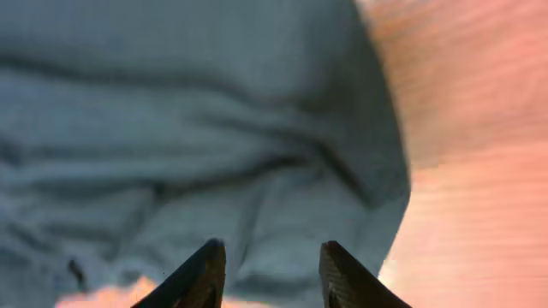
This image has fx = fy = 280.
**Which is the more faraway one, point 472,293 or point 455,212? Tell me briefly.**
Point 472,293, it's more distant.

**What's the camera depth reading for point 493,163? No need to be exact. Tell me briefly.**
It's 15 centimeters away.

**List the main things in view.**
crumpled cloth, two gripper fingertips, tabletop-like surface

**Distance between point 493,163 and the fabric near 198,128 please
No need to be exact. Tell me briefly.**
Straight line: 18 centimeters.

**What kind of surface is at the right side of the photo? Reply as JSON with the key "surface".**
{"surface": "smooth orange-brown surface, possibly wood"}

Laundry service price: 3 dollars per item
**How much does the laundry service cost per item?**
3 dollars

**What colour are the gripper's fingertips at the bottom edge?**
The gripper's fingertips are black.

